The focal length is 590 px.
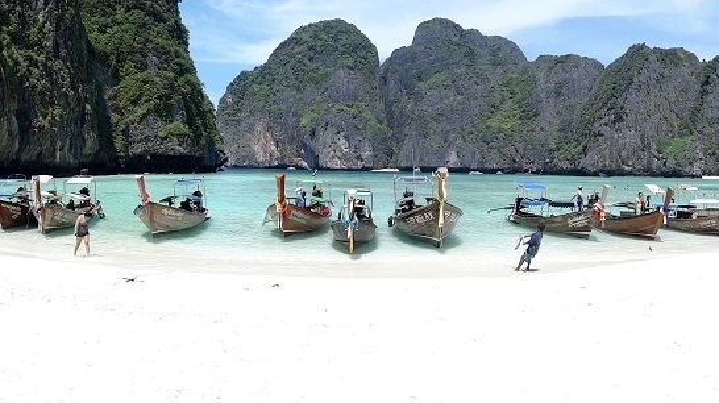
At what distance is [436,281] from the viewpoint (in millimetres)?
13264

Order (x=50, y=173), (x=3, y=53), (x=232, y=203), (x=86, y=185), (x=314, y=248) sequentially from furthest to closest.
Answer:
(x=50, y=173), (x=3, y=53), (x=232, y=203), (x=86, y=185), (x=314, y=248)

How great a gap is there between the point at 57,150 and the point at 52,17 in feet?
52.5

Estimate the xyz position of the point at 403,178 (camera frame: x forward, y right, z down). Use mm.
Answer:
(25817, 1824, -1030)

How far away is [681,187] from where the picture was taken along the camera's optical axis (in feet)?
99.0

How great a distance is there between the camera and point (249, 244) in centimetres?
1956

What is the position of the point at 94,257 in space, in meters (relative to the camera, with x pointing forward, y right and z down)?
(15.88, -7.47, 1.58)

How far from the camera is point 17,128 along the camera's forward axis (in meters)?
54.9

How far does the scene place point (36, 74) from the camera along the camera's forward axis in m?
58.7

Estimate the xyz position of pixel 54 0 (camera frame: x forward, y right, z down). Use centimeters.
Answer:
(6444, -3601, -2371)

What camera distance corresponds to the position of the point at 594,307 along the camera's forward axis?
32.8ft

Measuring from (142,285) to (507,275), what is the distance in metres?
8.28

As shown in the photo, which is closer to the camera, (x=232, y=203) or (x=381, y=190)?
(x=232, y=203)

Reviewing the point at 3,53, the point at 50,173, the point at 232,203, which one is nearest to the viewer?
the point at 232,203

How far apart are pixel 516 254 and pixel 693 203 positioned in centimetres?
1412

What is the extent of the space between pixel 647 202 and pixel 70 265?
83.9ft

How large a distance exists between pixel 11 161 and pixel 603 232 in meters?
54.8

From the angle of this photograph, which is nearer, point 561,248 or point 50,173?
point 561,248

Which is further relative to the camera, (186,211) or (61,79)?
(61,79)

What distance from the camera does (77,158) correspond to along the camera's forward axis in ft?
221

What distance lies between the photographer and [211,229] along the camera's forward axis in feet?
74.9

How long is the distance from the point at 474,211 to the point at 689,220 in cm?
1139

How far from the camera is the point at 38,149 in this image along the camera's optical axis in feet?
195
